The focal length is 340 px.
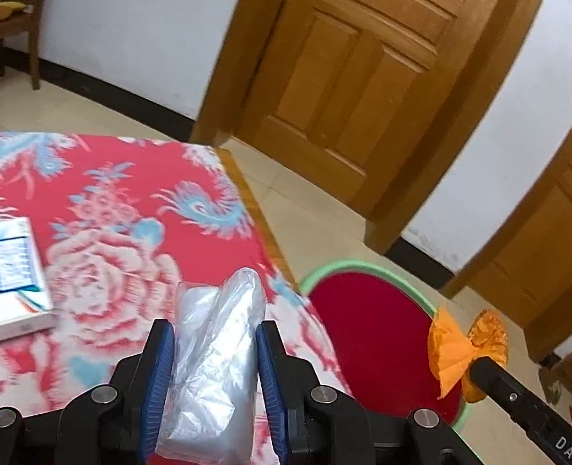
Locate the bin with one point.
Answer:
[380,338]

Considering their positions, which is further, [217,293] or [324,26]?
[324,26]

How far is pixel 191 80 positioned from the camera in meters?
1.277

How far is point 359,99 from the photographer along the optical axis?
4.541 feet

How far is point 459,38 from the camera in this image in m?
1.099

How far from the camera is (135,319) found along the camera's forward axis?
0.699ft

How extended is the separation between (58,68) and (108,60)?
353 millimetres

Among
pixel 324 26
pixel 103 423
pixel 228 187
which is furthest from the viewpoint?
pixel 324 26

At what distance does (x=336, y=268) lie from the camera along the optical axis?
391 millimetres

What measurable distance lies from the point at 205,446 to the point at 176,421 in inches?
0.48

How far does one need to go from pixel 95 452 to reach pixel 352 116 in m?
1.532

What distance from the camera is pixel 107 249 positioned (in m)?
0.242

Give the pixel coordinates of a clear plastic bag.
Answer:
[211,377]

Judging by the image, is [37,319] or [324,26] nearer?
[37,319]

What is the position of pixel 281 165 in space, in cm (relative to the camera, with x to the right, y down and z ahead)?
(-1.5, -32.5, 164.9)

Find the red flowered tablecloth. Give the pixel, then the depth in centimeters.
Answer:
(93, 250), 23.4 centimeters

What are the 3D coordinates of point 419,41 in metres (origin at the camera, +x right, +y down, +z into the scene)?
(0.585, -0.771, 1.169)

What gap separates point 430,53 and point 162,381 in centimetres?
149.2

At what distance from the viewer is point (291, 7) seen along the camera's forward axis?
4.089ft

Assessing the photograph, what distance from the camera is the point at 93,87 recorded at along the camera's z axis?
4.468ft
